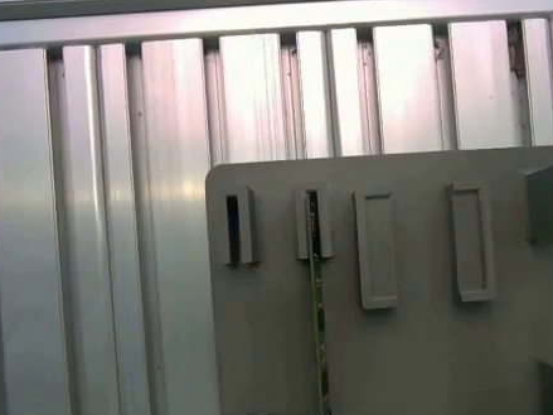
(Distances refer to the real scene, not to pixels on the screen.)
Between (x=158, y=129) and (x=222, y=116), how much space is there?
3.3cm

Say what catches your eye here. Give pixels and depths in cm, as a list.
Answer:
- slatted metal table [76, 255]: 26.2 cm
- grey fixture plate [427, 368]: 23.7 cm

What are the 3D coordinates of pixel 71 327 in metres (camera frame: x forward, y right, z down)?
(0.259, -0.104, 0.061)

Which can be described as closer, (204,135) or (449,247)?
(449,247)

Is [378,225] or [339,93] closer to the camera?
[378,225]

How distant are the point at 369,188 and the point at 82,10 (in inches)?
6.83

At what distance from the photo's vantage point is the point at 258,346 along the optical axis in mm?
243

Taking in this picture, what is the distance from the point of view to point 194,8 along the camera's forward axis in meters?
0.273

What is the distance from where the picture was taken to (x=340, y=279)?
0.243 meters

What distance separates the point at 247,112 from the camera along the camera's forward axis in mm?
263

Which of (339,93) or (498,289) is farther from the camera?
(339,93)

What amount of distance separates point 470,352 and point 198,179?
162mm

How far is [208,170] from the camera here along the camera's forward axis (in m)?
0.261

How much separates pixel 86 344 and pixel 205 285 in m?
0.068

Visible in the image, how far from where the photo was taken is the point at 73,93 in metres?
0.270

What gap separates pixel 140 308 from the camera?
10.12 inches

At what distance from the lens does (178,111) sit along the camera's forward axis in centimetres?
26.6

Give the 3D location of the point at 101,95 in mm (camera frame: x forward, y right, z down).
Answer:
(270, -89, -57)
